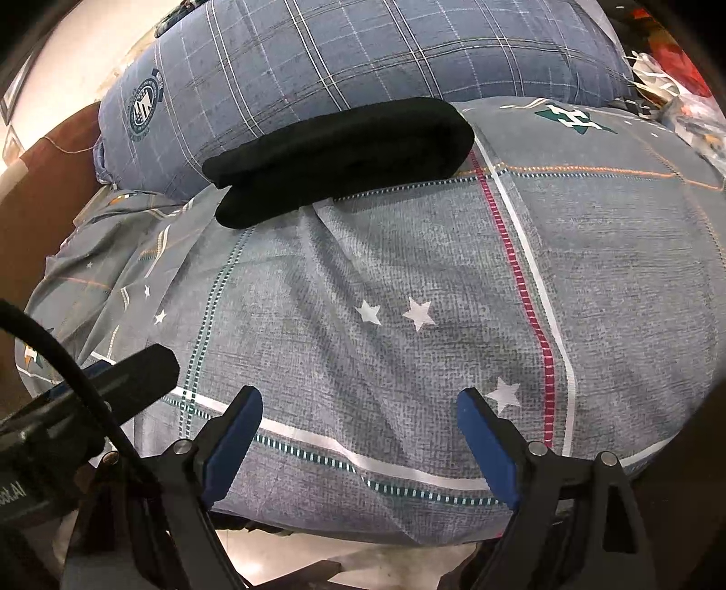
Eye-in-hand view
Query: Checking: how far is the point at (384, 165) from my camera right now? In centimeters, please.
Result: 18.1 cm
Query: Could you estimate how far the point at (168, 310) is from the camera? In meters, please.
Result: 0.225 m
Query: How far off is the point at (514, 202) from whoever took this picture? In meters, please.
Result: 0.155 m
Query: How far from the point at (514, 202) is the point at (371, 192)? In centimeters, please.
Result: 10.8 cm
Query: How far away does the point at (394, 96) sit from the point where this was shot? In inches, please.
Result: 14.1 in
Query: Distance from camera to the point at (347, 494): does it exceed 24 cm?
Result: no
